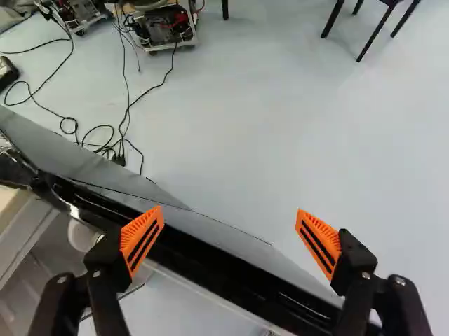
1. Estimate the distance from the camera to the spot at pixel 101,314.
Looks like 78 millimetres.
2. How do the spot at pixel 140,112 and the spot at pixel 281,166 compare, which is closer to the camera?
I'd say the spot at pixel 281,166.
3. Find the distance between the floor at 239,132 and the camera.
I'd estimate 1136 millimetres.
